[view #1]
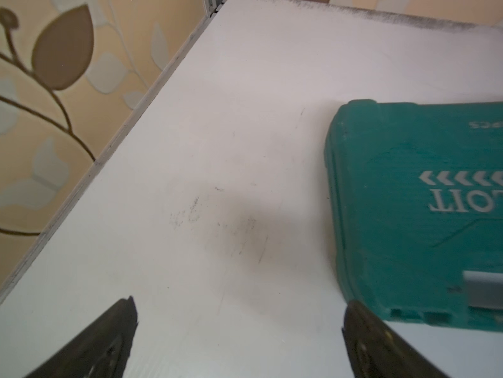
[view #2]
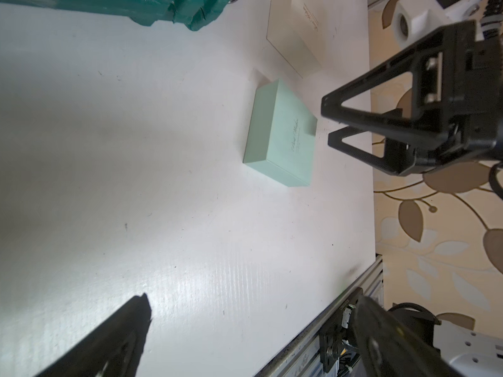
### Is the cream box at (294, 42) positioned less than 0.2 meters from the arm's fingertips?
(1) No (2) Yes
1

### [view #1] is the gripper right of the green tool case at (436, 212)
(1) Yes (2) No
2

